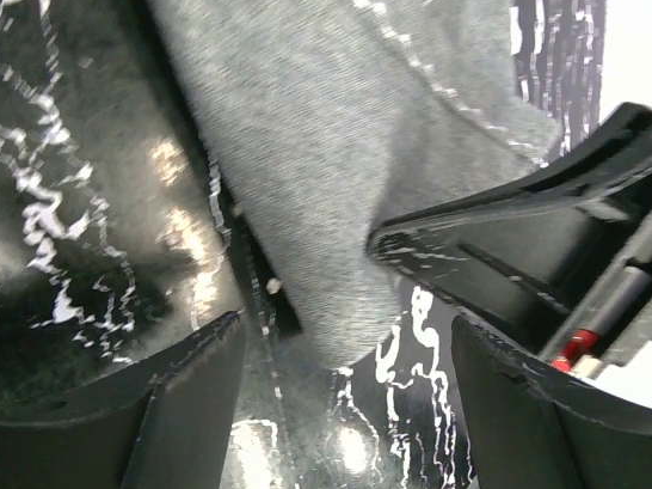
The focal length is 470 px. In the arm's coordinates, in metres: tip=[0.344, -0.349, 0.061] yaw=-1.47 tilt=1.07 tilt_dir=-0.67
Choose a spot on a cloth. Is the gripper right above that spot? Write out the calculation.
Cloth: at (351, 101)
Going straight down, the gripper lands at: (251, 301)
Error right in the picture ≈ 0.027 m
Error up in the picture ≈ 0.075 m
Picture right, in the arm's axes = (cos(yaw), sin(yaw)) = (cos(-1.47), sin(-1.47)) = (0.101, -0.995)
Picture up, in the arm's axes = (-sin(yaw), cos(yaw)) = (0.995, 0.101)
Move = error right × picture right + error up × picture up = 0.027 × (0.101, -0.995) + 0.075 × (0.995, 0.101) = (0.077, -0.019) m
New position = tip + move = (0.344, -0.349) + (0.077, -0.019) = (0.421, -0.368) m
Length of the move = √(0.077² + (-0.019)²) = 0.079 m
Lined up (within 0.02 m)? 0.079 ≥ 0.02, so no
